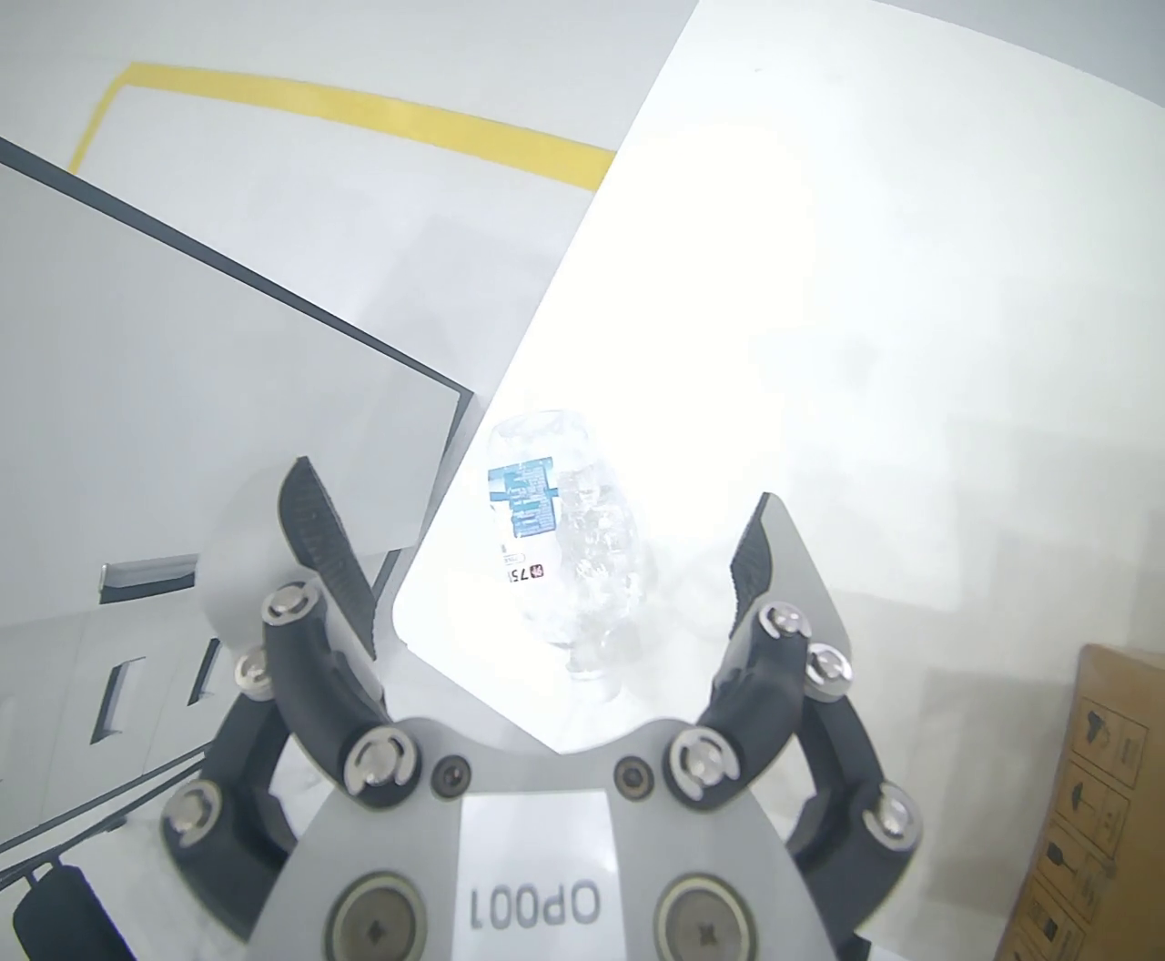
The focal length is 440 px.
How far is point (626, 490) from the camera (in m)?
0.304
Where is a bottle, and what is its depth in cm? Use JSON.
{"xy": [572, 555], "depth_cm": 26.3}
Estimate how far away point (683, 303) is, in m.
0.300
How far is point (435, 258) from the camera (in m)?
1.055
